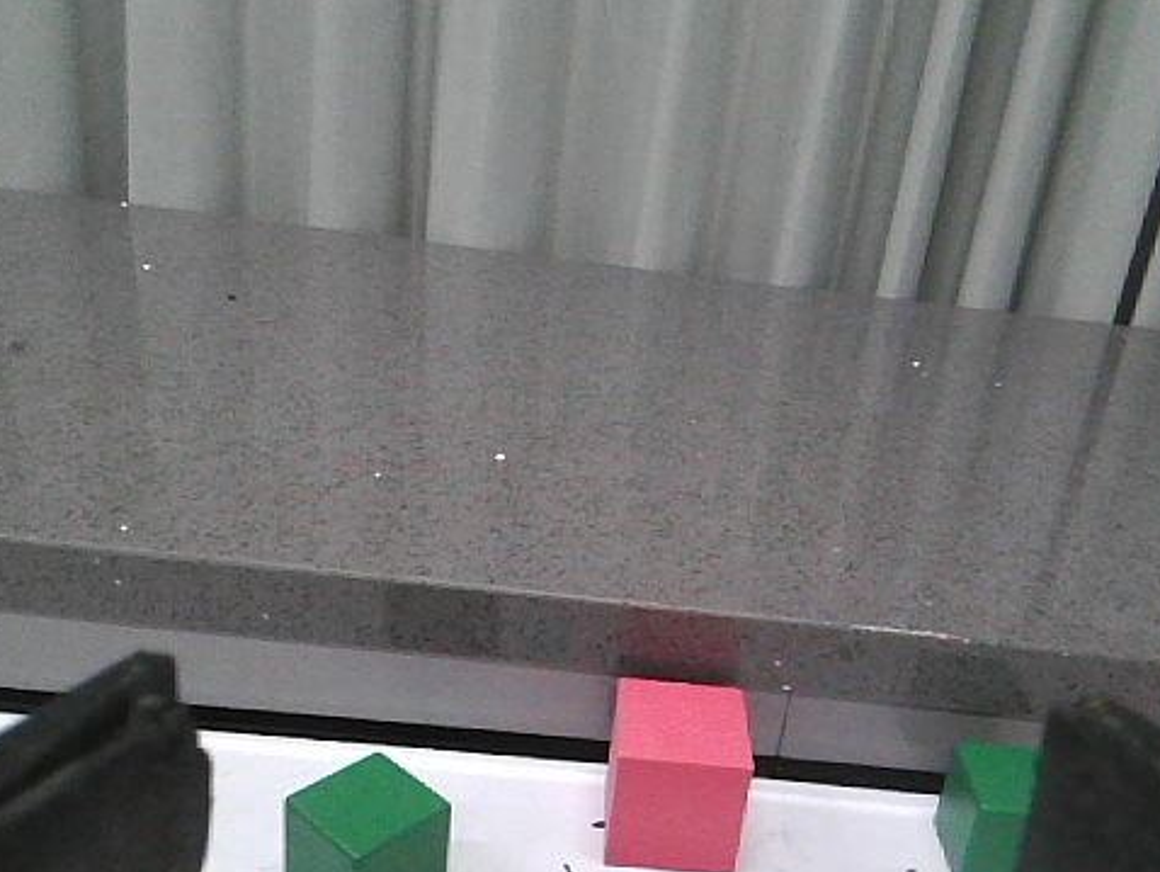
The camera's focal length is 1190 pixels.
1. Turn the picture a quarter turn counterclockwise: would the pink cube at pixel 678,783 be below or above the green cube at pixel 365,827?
above
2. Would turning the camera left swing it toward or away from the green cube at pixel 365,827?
toward
